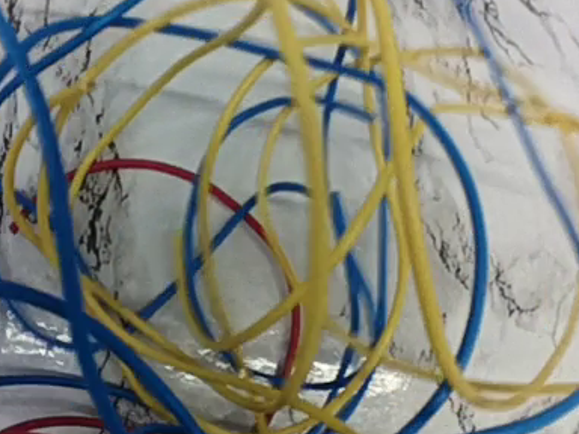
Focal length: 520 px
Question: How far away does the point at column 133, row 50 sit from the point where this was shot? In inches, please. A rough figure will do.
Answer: 4

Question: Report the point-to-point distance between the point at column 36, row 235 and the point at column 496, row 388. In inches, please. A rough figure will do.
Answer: 5

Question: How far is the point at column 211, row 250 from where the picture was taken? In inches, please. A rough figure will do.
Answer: 4

